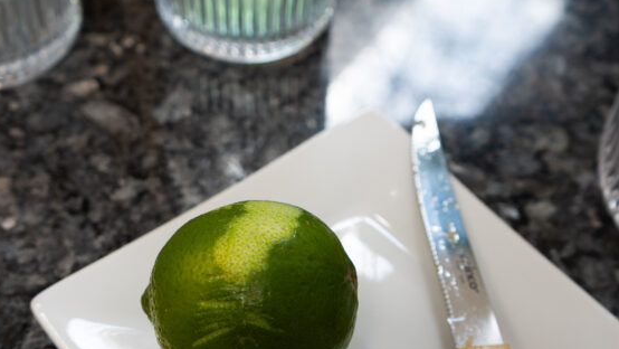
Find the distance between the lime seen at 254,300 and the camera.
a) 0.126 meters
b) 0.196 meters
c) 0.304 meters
c) 0.304 meters

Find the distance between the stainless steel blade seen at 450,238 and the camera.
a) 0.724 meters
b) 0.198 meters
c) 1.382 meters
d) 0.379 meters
d) 0.379 meters

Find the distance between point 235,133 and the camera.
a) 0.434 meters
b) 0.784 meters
a) 0.434 meters

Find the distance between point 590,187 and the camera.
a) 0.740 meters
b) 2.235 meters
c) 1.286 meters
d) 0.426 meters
d) 0.426 meters

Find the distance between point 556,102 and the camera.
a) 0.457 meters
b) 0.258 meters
a) 0.457 meters

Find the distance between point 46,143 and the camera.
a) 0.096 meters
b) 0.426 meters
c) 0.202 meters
b) 0.426 meters

